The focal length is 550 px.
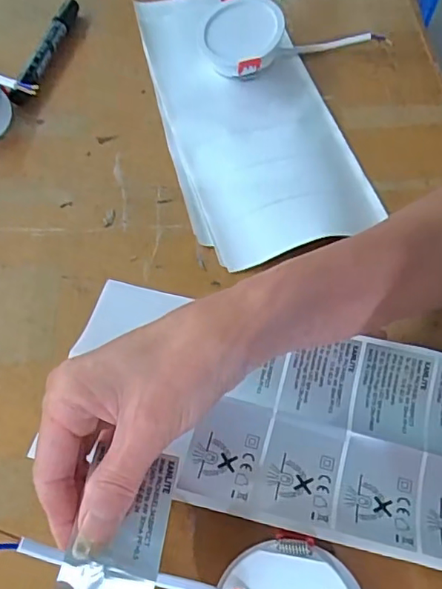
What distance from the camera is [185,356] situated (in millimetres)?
220

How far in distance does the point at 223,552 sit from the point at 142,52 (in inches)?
16.71

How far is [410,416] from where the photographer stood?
31.5 centimetres

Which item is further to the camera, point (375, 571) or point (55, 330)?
point (55, 330)

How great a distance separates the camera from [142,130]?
456 mm

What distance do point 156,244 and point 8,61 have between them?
10.71 inches

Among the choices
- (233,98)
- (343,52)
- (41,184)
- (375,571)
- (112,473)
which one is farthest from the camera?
(343,52)

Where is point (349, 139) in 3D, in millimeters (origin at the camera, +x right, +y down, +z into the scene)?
(103, -124, 455)

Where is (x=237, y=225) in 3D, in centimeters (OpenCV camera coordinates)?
(1.2, -4.8, 39.2)

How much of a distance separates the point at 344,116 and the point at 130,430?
1.159 ft

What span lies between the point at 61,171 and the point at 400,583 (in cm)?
35.6

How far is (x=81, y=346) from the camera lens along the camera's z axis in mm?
325

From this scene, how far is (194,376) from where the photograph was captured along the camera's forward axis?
0.220 m

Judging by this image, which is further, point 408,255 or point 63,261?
point 63,261

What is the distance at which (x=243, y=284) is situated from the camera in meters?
0.244

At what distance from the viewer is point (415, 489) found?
0.949 feet

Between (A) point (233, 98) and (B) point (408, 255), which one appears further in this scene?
(A) point (233, 98)

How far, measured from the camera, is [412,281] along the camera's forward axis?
29.3cm

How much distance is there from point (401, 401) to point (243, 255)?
138 mm

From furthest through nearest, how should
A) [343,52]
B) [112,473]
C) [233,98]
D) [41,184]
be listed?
[343,52], [233,98], [41,184], [112,473]

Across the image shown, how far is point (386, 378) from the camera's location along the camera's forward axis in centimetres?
32.6

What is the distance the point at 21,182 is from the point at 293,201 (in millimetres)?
204

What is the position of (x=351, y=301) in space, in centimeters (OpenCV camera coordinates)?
(6.4, 0.4, 27.4)
